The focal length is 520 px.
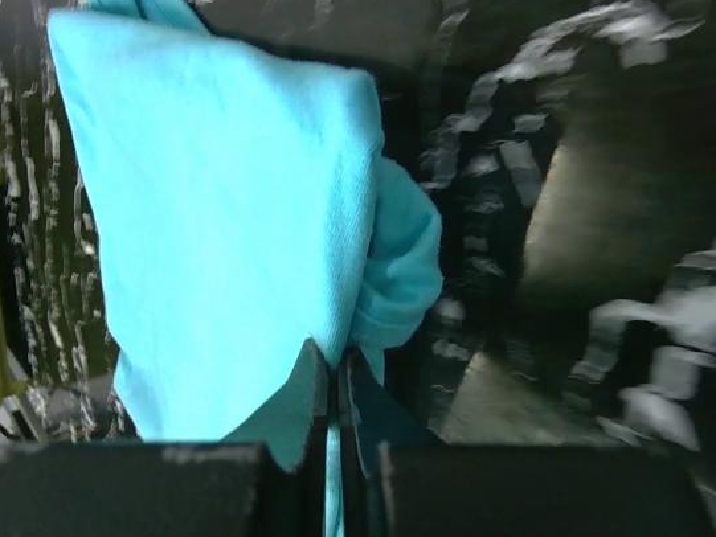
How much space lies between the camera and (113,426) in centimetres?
38.8

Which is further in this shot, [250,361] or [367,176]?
[250,361]

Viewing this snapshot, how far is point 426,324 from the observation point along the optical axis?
0.157 m

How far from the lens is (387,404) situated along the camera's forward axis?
9.5 centimetres

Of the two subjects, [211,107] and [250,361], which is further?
[250,361]

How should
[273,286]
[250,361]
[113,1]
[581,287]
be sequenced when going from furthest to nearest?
[113,1], [250,361], [273,286], [581,287]

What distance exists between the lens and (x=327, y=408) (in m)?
0.097

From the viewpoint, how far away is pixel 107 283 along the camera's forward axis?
295mm

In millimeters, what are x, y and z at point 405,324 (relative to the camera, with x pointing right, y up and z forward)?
(13, -15, 139)

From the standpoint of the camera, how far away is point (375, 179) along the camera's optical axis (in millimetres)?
128

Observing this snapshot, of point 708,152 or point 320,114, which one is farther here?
point 320,114

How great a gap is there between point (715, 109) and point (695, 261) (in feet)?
0.096

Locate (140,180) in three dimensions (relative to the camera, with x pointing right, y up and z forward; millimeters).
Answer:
(-101, 41, 237)

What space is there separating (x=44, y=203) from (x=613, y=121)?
403 mm

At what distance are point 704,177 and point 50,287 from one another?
0.458 m

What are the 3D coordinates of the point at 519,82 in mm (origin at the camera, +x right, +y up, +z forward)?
(38, 43, 123)

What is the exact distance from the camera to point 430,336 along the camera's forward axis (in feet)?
0.515

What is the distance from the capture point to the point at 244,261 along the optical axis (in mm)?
183

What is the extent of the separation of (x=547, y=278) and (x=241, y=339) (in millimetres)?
119

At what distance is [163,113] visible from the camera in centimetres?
19.5

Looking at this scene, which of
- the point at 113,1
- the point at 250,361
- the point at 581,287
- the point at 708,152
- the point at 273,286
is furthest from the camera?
the point at 113,1

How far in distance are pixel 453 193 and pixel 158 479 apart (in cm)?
12.1

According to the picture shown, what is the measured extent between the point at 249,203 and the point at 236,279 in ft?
0.118
